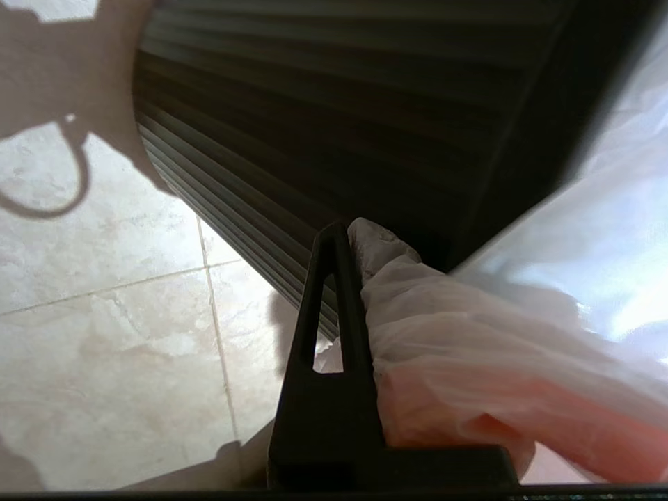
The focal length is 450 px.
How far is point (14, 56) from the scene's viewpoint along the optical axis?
290mm

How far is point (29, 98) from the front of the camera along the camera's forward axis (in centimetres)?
30.5

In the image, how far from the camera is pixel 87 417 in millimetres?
463

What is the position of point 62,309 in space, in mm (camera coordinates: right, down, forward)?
(-245, 53, 393)

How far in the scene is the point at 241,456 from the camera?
1.985 feet

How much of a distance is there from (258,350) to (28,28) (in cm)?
37.0

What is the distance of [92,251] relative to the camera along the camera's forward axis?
379mm

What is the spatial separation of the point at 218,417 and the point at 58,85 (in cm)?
40.6

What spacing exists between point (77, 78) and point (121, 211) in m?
0.108

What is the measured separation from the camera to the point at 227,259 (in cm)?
44.5

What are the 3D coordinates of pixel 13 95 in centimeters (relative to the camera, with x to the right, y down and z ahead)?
(-22.2, -10.7, 30.0)

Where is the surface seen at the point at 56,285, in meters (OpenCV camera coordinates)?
(-0.242, 0.031, 0.379)

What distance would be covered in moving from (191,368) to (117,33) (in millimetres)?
337

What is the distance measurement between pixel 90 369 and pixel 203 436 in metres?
0.181

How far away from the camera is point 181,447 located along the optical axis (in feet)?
1.793

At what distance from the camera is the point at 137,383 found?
18.52 inches

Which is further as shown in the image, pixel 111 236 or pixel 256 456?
pixel 256 456

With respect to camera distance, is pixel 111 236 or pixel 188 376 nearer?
pixel 111 236

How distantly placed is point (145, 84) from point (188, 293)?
0.210 meters

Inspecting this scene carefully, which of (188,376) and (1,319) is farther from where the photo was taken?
(188,376)

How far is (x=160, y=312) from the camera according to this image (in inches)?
17.30
